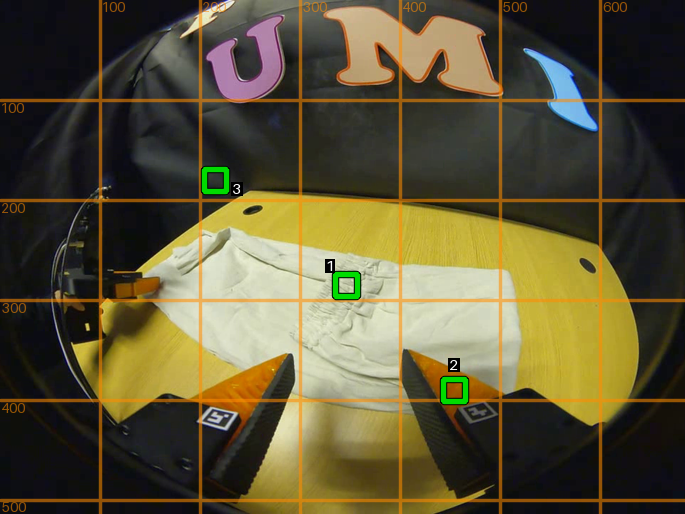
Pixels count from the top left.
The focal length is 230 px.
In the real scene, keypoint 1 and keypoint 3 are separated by 0.661 m, point to point.
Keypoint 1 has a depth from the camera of 0.272 m.
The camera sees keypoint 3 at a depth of 0.646 m.
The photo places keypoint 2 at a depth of 0.087 m.
